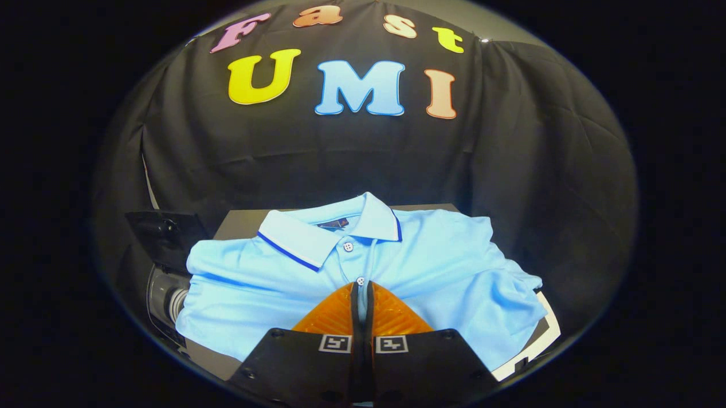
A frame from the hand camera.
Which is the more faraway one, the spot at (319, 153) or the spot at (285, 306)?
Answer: It's the spot at (319, 153).
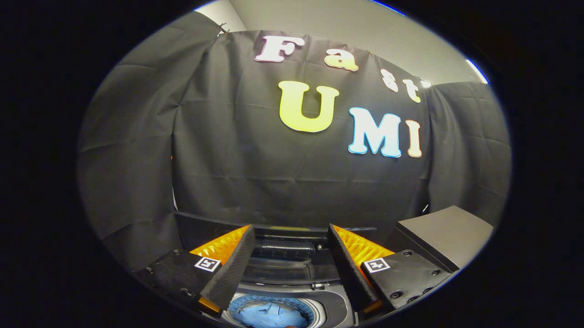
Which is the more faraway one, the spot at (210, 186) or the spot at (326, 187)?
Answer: It's the spot at (326, 187).
